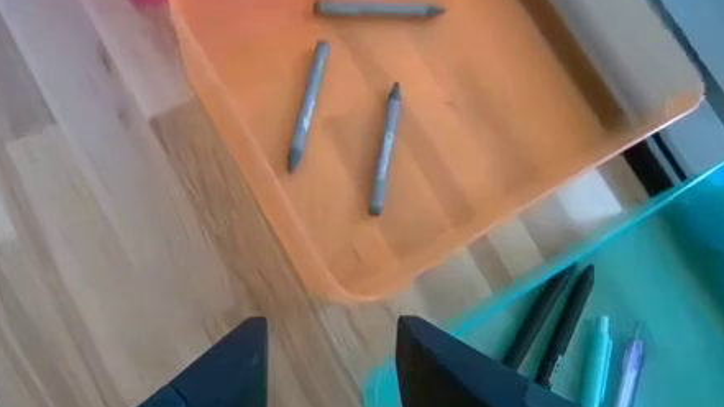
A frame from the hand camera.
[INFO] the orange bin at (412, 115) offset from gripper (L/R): 7 centimetres to the right
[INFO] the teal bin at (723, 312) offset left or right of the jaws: 28 centimetres to the right
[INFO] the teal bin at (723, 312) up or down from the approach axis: down
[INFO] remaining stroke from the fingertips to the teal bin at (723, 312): 22 centimetres
